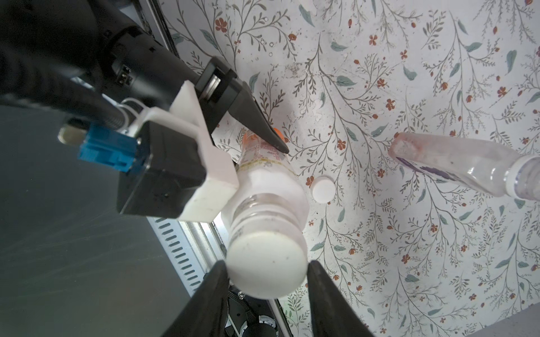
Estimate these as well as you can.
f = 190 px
Once the picture is rotated 180 degrees, which would have the smaller top-origin y pixel value, the purple-label bottle near column 456, row 166 or the white cap near column 267, row 256?
[A] the white cap
[B] the purple-label bottle
A
If a person looks straight into the lens, is the orange-label bottle near column 271, row 193 on their right side relative to the purple-label bottle near column 456, row 166?
[A] no
[B] yes
B
To make space for a caption beside the orange-label bottle near column 271, row 193, away from the purple-label bottle near column 456, row 166, should the image be padded on the left or right edge?
[A] right
[B] left
B
